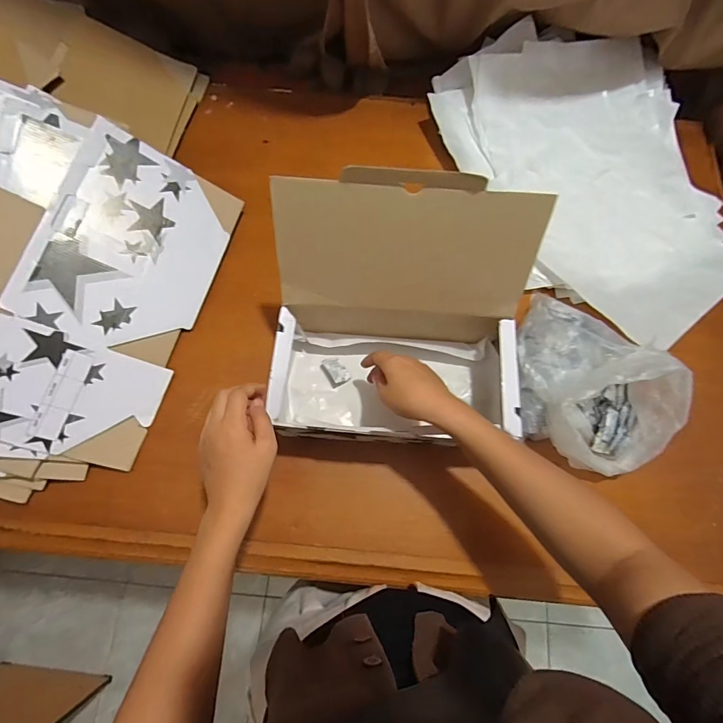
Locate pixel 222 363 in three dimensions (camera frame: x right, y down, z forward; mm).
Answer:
(-198, 3, 562)

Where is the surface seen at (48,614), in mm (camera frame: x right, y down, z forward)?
(-856, 692, 1083)

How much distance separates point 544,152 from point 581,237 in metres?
0.171

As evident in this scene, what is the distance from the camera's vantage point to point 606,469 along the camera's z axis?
1.599ft

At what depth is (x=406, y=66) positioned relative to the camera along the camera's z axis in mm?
712

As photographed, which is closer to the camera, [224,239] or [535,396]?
[535,396]

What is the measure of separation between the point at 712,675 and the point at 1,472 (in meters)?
0.677

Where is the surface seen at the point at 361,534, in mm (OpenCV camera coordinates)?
(0, 216, 492)

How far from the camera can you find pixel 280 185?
0.392m

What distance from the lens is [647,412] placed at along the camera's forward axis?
1.599ft

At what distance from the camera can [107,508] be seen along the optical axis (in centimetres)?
49.6

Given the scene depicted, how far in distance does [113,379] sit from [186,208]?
0.259 meters

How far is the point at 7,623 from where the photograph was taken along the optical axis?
1.077m

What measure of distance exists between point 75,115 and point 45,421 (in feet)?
1.263

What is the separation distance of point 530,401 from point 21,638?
4.770 ft

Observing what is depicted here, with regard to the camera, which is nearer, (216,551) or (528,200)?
(216,551)

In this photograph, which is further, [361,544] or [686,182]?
[686,182]

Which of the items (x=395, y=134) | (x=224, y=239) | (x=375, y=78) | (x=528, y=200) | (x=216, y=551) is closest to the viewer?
(x=216, y=551)

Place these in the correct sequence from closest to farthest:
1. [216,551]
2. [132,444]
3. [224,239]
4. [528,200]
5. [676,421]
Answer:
[216,551], [528,200], [676,421], [132,444], [224,239]

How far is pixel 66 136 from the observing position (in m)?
0.496

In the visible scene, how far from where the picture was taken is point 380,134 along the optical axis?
668mm

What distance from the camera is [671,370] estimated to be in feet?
1.432

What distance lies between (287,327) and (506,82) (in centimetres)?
56.2
